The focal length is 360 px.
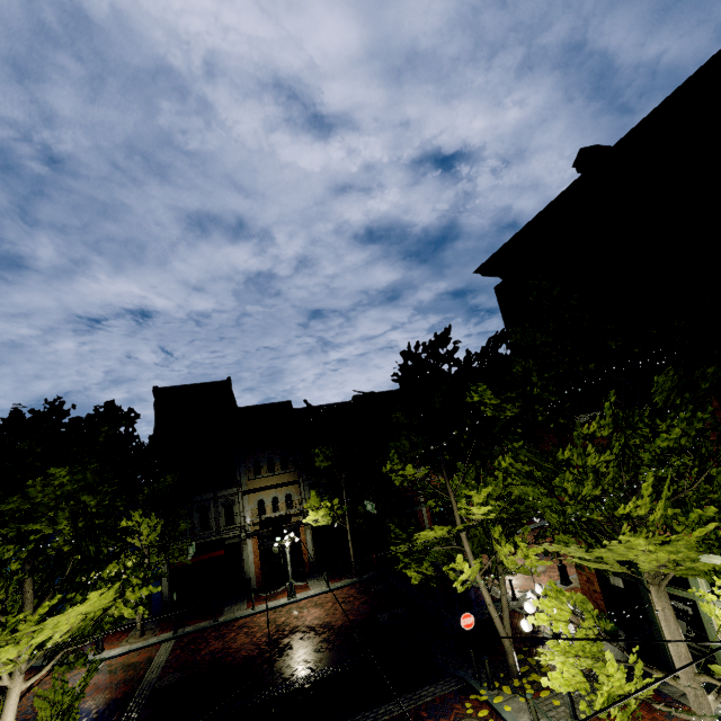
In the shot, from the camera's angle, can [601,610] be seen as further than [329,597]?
No

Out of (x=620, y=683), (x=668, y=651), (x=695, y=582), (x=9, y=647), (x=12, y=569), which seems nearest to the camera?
(x=620, y=683)

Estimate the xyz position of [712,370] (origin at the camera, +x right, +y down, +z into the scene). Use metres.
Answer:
(6.43, 0.17, 6.58)

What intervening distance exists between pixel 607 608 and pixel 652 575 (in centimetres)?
670

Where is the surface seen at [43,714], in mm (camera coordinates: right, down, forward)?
(-7381, 8246, 8391)

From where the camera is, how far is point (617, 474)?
20.2ft

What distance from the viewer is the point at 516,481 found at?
7605 millimetres

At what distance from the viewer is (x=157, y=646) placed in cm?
1833

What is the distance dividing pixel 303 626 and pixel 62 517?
14.6m

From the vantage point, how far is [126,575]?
7777 millimetres

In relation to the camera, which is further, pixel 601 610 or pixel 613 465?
pixel 601 610

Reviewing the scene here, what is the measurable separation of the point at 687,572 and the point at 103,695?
20821mm

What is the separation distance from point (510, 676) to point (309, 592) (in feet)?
44.1

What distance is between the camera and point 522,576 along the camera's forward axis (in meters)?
18.6

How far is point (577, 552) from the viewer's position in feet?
20.4

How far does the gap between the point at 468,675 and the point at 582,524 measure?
332 inches

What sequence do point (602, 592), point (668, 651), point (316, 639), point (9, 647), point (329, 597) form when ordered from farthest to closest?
point (329, 597) > point (316, 639) > point (602, 592) > point (668, 651) > point (9, 647)

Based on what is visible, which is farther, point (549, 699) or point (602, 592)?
point (602, 592)

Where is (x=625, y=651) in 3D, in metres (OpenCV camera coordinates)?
(5.05, 5.54, 6.86)

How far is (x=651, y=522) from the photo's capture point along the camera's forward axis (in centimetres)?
503

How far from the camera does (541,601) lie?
7512 mm

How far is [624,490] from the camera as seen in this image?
6219 mm

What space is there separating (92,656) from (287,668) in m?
11.6
